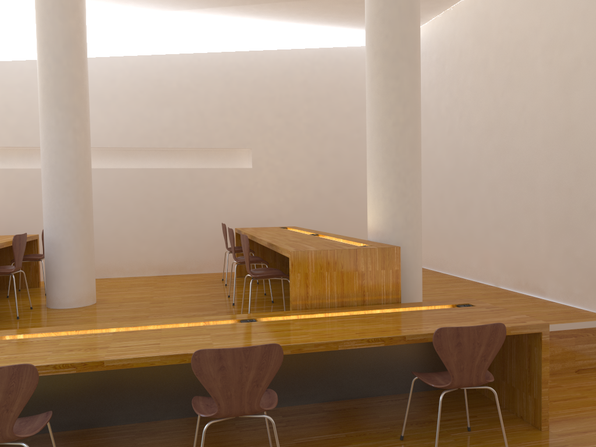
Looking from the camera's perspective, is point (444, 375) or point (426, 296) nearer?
point (444, 375)

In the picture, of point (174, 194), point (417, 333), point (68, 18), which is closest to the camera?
point (417, 333)

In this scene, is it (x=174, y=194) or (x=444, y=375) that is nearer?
(x=444, y=375)

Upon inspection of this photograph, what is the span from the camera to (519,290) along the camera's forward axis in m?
5.03

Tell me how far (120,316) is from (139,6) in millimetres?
3755

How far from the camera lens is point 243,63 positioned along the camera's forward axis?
6807mm

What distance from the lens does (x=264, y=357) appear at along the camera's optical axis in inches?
86.3

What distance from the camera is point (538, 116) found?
470 cm

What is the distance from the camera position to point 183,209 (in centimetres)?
670

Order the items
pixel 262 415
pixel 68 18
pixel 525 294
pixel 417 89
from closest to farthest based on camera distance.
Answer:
pixel 262 415
pixel 417 89
pixel 68 18
pixel 525 294

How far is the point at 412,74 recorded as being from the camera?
12.8 feet

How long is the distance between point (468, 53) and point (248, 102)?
2.79 metres

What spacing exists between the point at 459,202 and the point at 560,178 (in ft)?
5.40

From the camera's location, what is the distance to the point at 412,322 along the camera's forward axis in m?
2.93

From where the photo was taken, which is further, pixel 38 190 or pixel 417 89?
pixel 38 190

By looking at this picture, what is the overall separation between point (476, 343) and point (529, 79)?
3.29m

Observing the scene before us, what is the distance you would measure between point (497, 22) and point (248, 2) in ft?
8.93

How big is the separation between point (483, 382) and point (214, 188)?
16.0 feet

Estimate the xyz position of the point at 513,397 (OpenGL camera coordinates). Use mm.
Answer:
(1296, -1047, -3101)

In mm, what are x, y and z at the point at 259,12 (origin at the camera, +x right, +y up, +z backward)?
(-461, 2550, -6237)

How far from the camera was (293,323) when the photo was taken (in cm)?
293

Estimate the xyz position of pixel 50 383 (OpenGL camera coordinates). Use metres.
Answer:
(-1.41, -0.92, -2.95)

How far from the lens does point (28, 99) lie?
623cm
